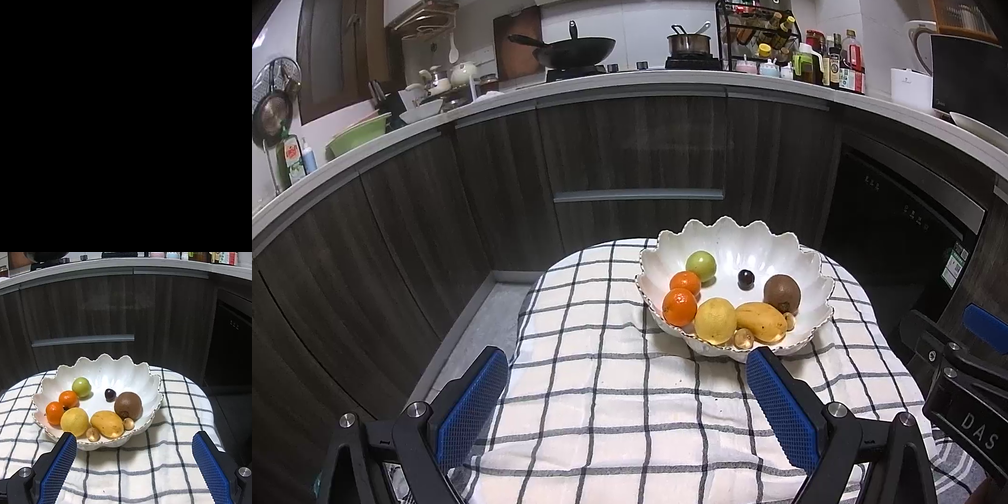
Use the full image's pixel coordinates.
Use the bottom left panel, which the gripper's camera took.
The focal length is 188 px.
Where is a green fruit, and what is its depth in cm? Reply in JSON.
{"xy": [81, 387], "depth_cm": 44.0}
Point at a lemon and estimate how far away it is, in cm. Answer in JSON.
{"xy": [74, 421], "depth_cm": 33.9}
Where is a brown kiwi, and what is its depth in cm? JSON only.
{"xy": [127, 406], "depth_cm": 37.4}
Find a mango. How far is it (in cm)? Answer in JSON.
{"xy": [107, 424], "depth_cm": 34.9}
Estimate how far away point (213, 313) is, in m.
0.834
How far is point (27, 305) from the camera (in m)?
0.815
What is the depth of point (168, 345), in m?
0.969
